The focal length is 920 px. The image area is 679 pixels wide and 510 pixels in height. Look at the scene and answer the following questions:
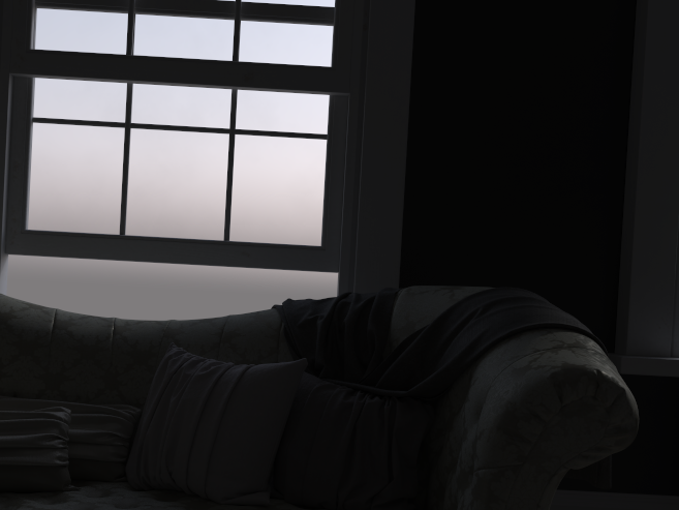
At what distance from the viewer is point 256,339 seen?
3.12m

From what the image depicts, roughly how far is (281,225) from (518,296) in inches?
51.8

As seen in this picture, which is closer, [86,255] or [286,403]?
[286,403]

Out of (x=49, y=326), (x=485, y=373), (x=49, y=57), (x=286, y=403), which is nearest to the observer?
(x=485, y=373)

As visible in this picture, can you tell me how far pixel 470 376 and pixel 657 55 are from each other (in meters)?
1.88

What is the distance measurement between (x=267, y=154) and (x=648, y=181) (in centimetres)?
154

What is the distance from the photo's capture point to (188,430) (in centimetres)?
270

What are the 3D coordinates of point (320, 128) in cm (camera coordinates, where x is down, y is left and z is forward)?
(-52, 8, 381)

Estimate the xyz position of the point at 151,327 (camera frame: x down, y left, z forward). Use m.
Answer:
(0.26, 0.67, 3.21)

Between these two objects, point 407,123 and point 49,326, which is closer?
point 49,326

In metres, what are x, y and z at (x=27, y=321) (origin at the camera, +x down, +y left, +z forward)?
(0.23, 1.08, 3.13)

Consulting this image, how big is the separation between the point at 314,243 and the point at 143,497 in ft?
4.77

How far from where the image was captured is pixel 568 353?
2.31 metres

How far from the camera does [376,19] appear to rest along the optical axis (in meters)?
3.73

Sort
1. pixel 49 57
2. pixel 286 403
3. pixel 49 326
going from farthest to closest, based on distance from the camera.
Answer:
pixel 49 57, pixel 49 326, pixel 286 403

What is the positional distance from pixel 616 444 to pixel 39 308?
204 cm

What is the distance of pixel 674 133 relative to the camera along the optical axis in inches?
149

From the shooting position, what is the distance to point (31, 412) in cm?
272

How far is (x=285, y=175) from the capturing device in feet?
12.4

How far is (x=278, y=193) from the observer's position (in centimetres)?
379

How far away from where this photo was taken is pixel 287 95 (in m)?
3.81

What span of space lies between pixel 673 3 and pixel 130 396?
8.61 feet
